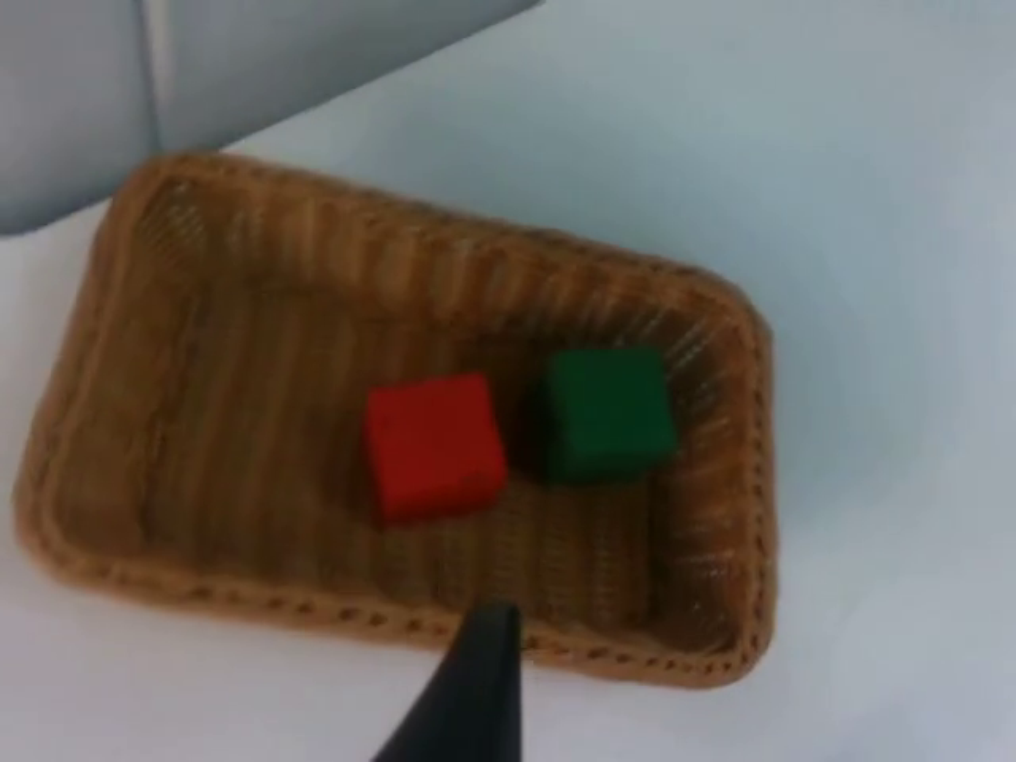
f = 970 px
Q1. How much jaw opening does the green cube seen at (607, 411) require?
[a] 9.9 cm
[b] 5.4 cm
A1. [b]

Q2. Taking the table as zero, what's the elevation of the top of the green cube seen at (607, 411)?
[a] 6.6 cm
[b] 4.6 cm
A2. [a]

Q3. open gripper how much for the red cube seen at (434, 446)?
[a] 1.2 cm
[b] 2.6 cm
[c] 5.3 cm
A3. [c]

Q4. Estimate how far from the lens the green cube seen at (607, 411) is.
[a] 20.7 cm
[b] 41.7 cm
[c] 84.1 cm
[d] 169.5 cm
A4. [b]

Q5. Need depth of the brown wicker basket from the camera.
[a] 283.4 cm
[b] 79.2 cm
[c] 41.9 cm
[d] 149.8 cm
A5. [c]

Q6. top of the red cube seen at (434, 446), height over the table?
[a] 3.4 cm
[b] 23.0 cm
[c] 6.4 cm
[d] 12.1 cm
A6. [c]

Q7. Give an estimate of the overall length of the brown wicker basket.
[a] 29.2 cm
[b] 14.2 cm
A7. [a]

